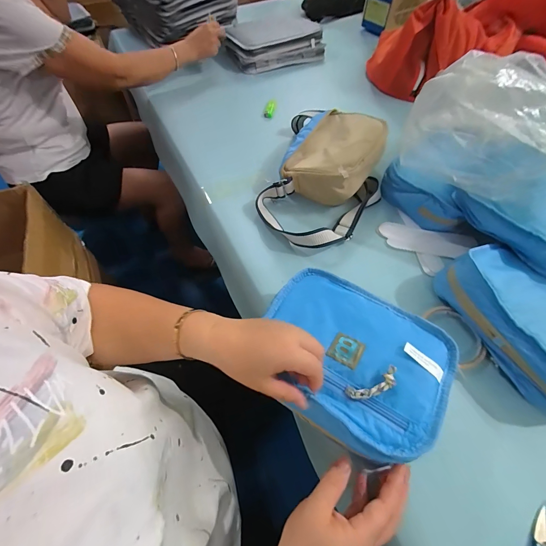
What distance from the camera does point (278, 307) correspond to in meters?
0.391

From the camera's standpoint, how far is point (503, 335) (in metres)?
0.375

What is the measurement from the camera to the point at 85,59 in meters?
0.653

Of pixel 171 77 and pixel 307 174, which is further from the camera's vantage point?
pixel 171 77

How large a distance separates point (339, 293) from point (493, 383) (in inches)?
9.02

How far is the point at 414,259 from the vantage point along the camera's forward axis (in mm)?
501

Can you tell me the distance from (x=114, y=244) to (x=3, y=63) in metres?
0.608

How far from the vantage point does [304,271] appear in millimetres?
410

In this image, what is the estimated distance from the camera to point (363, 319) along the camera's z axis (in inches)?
14.64

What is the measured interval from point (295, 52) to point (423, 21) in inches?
14.35

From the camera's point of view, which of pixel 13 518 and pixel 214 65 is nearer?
pixel 13 518

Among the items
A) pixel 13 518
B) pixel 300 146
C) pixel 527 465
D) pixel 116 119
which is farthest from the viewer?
pixel 116 119

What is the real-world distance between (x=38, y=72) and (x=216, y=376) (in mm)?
792

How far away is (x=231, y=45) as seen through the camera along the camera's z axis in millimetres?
876

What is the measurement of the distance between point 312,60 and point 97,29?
903mm

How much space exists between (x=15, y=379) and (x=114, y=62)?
79.7 centimetres

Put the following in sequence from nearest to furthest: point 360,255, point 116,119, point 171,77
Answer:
point 360,255, point 171,77, point 116,119

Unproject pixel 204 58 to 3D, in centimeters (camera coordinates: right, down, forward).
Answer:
(-20.6, -64.1, 83.8)

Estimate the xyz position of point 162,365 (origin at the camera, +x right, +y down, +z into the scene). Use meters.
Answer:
(-0.215, 0.180, 0.552)

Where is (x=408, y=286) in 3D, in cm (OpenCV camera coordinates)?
(21.7, 2.1, 47.1)

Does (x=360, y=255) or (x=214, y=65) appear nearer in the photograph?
(x=360, y=255)

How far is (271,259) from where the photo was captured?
53.2cm

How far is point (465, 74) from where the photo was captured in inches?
15.43
